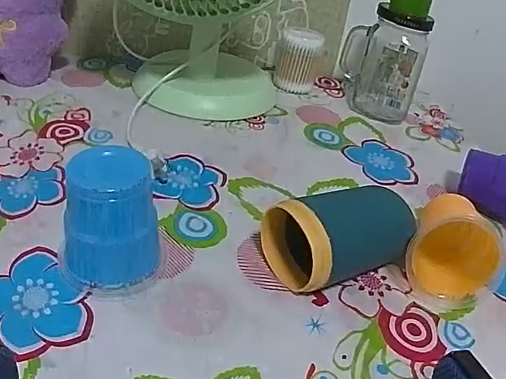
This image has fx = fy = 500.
Which half of the photo would you search to find the blue cup @ (113, 239), right or left? Answer: left
Suppose someone pokes the blue cup @ (113, 239) so it slides right in the picture; does it go away from the centre or toward the centre of the frame? Answer: toward the centre
